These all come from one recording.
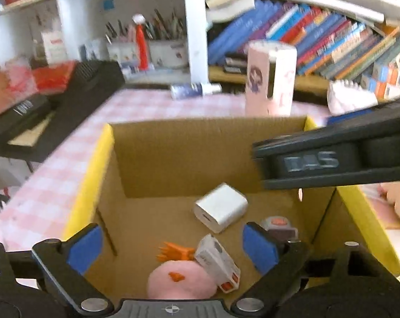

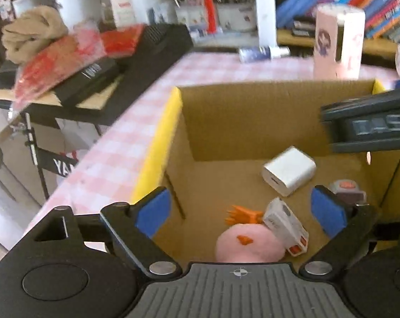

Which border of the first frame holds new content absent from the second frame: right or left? right
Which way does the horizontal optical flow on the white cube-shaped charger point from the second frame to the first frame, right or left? left
